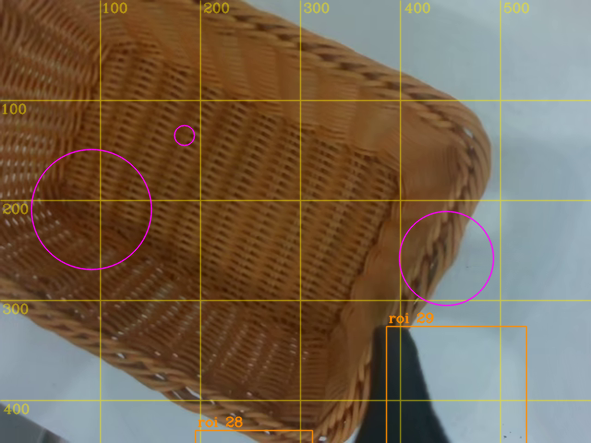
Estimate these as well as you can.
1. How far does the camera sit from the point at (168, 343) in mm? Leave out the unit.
328
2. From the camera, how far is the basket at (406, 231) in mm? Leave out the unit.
320
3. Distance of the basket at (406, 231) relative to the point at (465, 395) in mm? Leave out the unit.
119
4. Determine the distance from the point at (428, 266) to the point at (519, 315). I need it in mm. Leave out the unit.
113
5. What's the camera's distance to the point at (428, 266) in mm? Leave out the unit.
269
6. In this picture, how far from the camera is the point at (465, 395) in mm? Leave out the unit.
357
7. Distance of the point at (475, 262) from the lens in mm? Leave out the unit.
351
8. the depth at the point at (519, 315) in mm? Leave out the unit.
347
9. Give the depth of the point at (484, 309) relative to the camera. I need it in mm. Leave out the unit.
352
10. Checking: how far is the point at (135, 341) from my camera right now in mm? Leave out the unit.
320
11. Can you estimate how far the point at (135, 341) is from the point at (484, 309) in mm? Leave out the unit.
211
